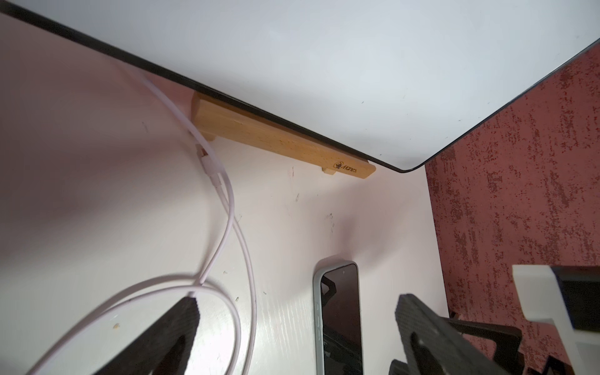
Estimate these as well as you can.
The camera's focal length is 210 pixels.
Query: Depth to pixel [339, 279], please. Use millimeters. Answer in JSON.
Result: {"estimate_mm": 258}
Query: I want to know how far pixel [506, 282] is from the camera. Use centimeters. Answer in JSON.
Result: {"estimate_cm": 46.1}
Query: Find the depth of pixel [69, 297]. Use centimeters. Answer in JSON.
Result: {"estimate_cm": 12.5}
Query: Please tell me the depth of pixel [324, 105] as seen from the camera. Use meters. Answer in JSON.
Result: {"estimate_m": 0.171}
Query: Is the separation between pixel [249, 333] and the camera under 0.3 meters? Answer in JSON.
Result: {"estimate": true}
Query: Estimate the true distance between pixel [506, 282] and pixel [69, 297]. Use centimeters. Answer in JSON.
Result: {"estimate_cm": 69.8}
